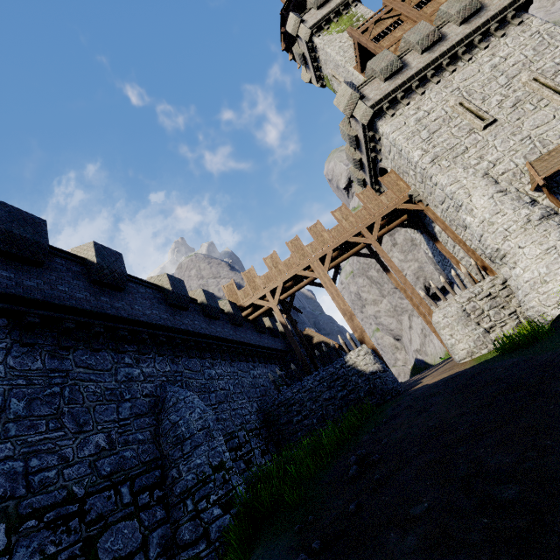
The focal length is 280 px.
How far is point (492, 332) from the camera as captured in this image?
1405 centimetres

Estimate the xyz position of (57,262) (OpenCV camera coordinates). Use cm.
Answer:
(-770, -62, 969)

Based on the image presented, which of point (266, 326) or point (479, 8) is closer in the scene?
point (479, 8)

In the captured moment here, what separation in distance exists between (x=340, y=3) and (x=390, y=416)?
34361mm

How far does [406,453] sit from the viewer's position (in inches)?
266

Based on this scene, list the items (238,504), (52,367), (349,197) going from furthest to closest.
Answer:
1. (349,197)
2. (238,504)
3. (52,367)

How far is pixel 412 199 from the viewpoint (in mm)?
18469

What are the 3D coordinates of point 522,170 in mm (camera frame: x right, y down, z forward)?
(11727, -5304, 13523)

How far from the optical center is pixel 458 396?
848 centimetres

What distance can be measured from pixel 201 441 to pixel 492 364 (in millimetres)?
10411

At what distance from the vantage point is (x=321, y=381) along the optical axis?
16219 millimetres

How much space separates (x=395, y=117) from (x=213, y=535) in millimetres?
21413

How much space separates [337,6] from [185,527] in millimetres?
37977

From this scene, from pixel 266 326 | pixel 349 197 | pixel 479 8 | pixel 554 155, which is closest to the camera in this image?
pixel 554 155

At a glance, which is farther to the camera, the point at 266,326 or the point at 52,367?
the point at 266,326

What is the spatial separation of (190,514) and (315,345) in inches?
832

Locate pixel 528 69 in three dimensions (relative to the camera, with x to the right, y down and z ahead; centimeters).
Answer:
(1321, -1117, 1486)

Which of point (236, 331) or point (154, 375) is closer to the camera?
point (154, 375)

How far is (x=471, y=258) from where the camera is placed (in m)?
15.5

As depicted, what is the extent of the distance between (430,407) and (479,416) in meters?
2.69

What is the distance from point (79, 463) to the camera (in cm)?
727

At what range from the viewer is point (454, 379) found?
10430 mm

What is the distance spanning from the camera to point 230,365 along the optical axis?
669 inches
